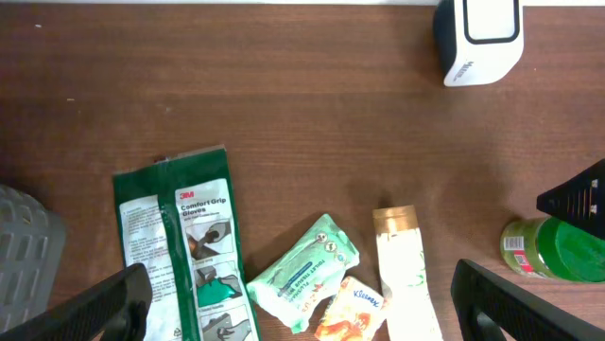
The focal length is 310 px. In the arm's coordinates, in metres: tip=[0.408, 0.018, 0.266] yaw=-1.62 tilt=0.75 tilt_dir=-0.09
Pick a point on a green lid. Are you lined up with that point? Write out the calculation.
Green lid: at (572, 250)
Spot straight below the gripper: (291, 267)
Offset right in the image: about 0.268 m
Offset up in the image: about 0.018 m
Image right, in the arm's axes = (cos(yaw), sin(yaw)) = (cos(-1.62), sin(-1.62)) = (-0.049, -0.999)
Image up, in the arm's axes = (-sin(yaw), cos(yaw)) = (0.999, -0.049)
Move = offset right * image right + offset up * image up = 0.268 * (-0.049, -0.999) + 0.018 * (0.999, -0.049) = (0.005, -0.269) m
Target = tip + move = (0.408, 0.018) + (0.005, -0.269) = (0.413, -0.251) m
Length of the move = sqrt(0.005^2 + (-0.269)^2) = 0.269 m
Lined up (within 0.02 m)? 0.269 >= 0.02, so no
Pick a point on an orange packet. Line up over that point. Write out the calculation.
Orange packet: at (354, 316)
Spot straight below the gripper: (291, 267)
Offset right in the image: about 0.068 m
Offset up in the image: about -0.050 m
Image right, in the arm's axes = (cos(yaw), sin(yaw)) = (cos(-1.62), sin(-1.62)) = (-0.049, -0.999)
Image up, in the arm's axes = (-sin(yaw), cos(yaw)) = (0.999, -0.049)
Move = offset right * image right + offset up * image up = 0.068 * (-0.049, -0.999) + (-0.050) * (0.999, -0.049) = (-0.053, -0.065) m
Target = tip + move = (0.408, 0.018) + (-0.053, -0.065) = (0.355, -0.047) m
Length of the move = sqrt((-0.053)^2 + (-0.065)^2) = 0.084 m
Lined up before the move (within 0.02 m)? 0.084 >= 0.02, so no
